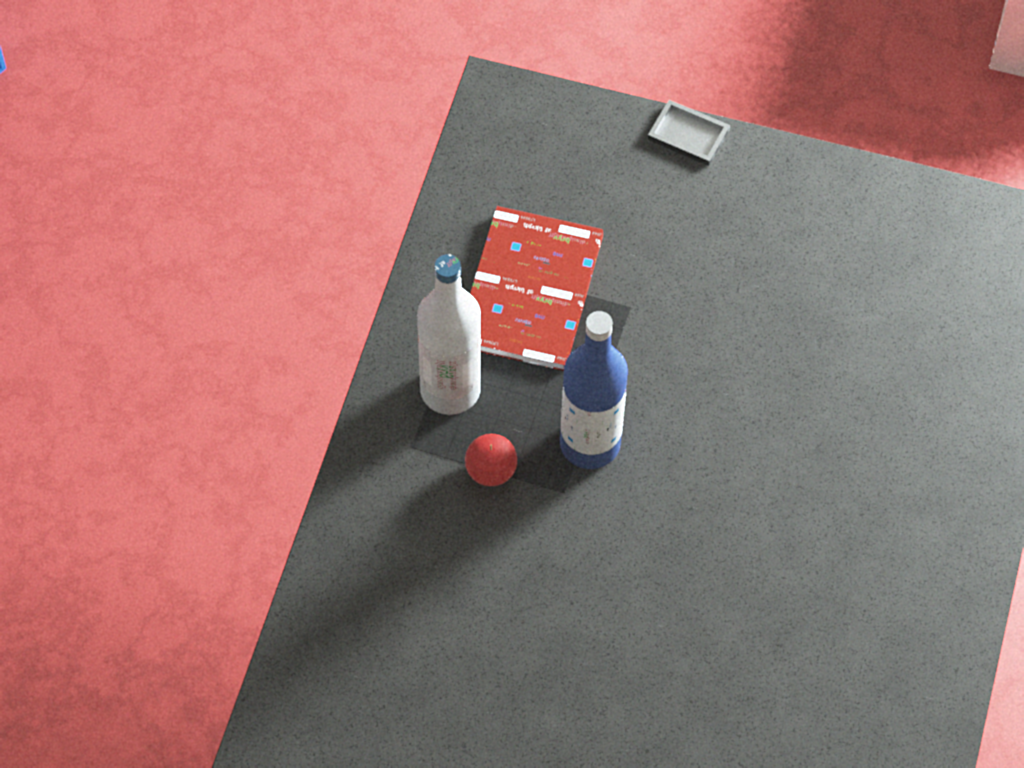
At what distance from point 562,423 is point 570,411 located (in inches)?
2.45

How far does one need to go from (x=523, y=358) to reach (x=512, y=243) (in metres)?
0.166

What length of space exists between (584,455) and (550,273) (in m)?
0.277

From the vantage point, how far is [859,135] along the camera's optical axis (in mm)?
4340

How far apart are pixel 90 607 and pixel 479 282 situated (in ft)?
2.860

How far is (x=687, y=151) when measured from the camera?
3.567 metres

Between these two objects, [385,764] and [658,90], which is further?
[658,90]

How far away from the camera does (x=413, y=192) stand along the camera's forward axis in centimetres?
428.0

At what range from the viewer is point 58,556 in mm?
3968

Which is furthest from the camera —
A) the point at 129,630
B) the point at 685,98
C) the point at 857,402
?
the point at 685,98

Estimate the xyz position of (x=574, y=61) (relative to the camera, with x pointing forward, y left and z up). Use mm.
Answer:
(4404, -103, 529)

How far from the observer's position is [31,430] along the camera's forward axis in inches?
160.17

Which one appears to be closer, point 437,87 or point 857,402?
point 857,402

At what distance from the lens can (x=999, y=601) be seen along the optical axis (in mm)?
3273

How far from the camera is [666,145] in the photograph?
3.579m

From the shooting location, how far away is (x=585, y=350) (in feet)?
10.339

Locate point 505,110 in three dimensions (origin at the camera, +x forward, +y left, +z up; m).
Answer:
(3.611, 0.009, 0.368)
